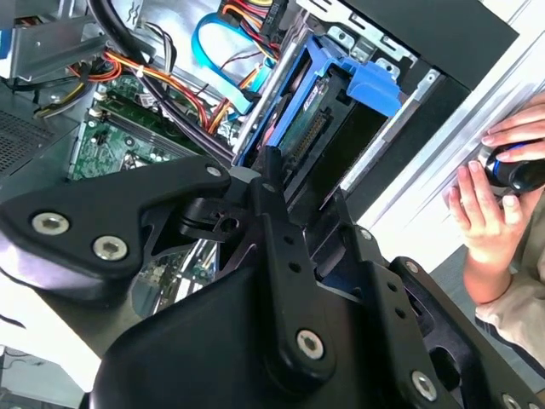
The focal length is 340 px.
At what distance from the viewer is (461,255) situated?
162.8cm

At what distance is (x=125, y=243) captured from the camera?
0.070 meters

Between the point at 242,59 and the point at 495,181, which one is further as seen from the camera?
the point at 495,181

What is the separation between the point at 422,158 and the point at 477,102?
0.082m

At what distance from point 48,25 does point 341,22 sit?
0.193 m

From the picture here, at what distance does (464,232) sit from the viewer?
1.444 ft

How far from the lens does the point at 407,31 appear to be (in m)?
0.180

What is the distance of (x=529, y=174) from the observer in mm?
369

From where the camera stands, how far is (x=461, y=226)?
0.435 m

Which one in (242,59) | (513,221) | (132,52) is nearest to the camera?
(132,52)

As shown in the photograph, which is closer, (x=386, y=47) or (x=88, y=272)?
(x=88, y=272)

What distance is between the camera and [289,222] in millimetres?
100

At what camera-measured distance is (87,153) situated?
400 mm

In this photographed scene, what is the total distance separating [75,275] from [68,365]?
0.064ft

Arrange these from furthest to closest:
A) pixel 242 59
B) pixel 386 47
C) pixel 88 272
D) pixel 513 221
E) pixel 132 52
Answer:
pixel 513 221, pixel 242 59, pixel 132 52, pixel 386 47, pixel 88 272

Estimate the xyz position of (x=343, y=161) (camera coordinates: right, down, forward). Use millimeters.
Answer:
(28, -16, 130)

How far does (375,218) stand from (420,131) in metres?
0.269

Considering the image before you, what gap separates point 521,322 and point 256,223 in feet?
2.146

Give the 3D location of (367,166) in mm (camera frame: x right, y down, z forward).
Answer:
(66, -25, 231)

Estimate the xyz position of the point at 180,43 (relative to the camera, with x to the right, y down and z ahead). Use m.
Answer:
(-0.094, -0.164, 0.344)

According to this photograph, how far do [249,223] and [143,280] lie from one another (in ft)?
1.323

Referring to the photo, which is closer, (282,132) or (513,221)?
(282,132)

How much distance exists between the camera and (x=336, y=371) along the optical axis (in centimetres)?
7.0
